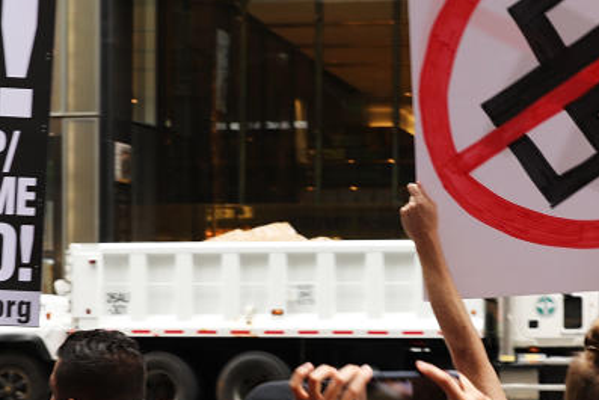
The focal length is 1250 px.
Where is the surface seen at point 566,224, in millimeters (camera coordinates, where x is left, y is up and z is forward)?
(-618, -56, 2881)

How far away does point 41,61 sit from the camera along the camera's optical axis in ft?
14.4

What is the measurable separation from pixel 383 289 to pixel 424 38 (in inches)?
549

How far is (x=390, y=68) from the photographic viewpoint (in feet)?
88.6

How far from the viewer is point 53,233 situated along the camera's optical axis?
79.6 ft

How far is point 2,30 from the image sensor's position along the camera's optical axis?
437 centimetres

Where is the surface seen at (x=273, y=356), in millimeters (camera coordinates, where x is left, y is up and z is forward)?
(349, -2132, 16900)

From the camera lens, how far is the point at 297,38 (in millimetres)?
27101

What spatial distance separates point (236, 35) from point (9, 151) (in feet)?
75.3

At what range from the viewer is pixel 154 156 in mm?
26119

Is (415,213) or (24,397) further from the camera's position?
(24,397)

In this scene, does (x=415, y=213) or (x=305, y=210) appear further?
(x=305, y=210)

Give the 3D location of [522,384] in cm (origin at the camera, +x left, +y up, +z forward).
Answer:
(-290, -238, 1601)

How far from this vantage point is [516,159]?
2.86 m

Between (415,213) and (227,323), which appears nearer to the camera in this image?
(415,213)

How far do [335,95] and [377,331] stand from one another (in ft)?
36.3

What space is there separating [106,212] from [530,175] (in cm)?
2190

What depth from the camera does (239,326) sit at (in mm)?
17041

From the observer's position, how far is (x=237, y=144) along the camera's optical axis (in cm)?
2658

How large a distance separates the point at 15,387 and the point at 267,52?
11763mm

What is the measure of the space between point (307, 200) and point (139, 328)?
9.58 meters

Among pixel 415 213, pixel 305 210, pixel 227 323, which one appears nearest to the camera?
pixel 415 213

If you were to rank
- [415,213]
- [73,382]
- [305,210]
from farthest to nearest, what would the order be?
[305,210], [73,382], [415,213]
